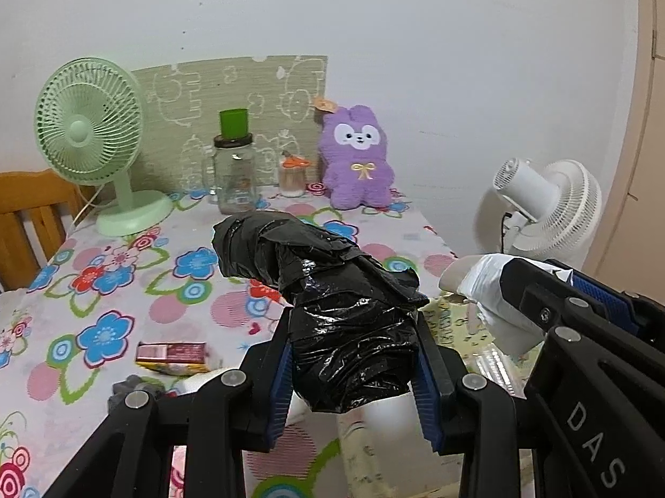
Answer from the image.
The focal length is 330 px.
(1) Assuming the lens faces south, is the green fan at pixel (x=87, y=105) east or west of the purple plush at pixel (x=357, y=175)?
Solution: east
(2) To touch the purple plush at pixel (x=357, y=175) and then the green fan at pixel (x=87, y=105), should the gripper travel to the right or left?
Solution: left
(3) As a diptych made by cutting this image in two, which panel shows the part of the floral cloth at pixel (x=105, y=296), right or left?
Solution: left
